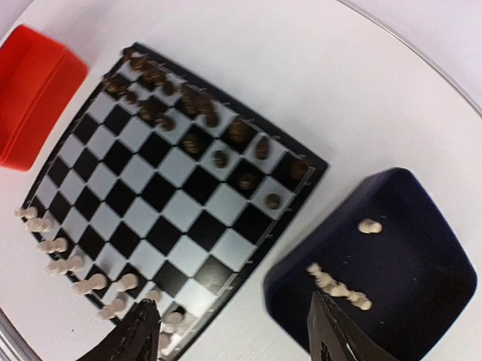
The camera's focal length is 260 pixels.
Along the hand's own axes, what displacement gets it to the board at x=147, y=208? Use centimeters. 9 cm left; 5 cm down; 16 cm forward.
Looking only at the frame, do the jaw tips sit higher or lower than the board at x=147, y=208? Lower.
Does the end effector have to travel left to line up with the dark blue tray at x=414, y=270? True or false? False.
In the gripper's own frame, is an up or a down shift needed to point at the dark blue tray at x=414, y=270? Down.
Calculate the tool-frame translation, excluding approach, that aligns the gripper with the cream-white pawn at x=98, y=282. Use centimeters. 15 cm left; 11 cm down.
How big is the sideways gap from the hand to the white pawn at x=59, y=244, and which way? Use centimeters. 20 cm left.
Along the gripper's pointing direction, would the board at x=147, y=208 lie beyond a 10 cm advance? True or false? True.
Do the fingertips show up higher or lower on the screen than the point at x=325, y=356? Higher.
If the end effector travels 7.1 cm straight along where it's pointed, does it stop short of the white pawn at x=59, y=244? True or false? True.
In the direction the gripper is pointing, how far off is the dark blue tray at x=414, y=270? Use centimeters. 11 cm.
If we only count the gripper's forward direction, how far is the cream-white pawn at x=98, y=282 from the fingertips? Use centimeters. 10 cm.
